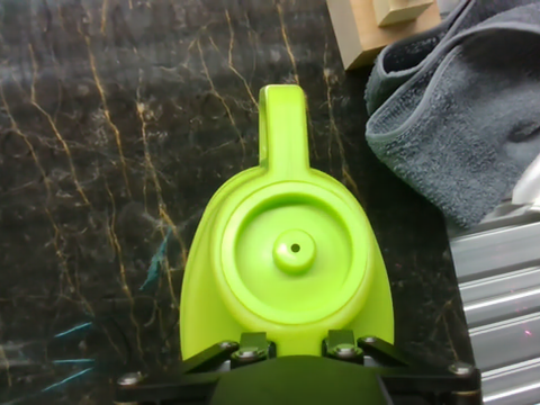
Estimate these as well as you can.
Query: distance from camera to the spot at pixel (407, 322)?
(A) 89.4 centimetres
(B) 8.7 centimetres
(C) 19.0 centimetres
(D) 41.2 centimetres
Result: D
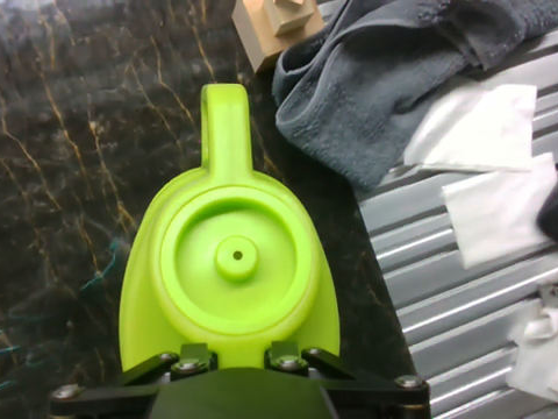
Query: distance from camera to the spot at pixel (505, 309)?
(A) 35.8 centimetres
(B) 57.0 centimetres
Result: B
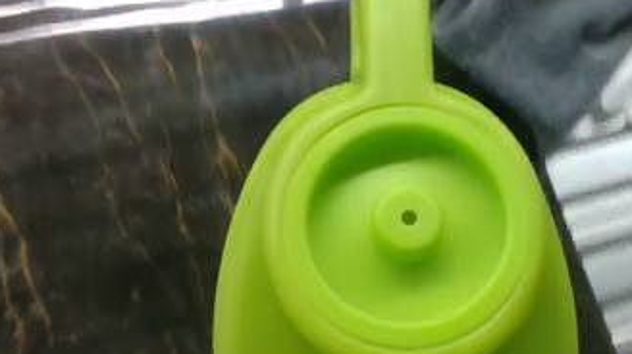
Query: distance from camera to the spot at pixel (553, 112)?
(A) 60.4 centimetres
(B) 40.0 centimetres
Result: A
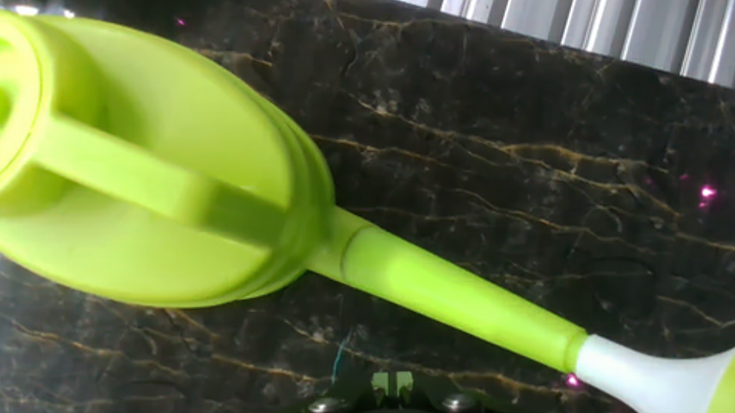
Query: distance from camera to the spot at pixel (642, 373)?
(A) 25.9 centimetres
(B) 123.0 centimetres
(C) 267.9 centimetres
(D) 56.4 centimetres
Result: A
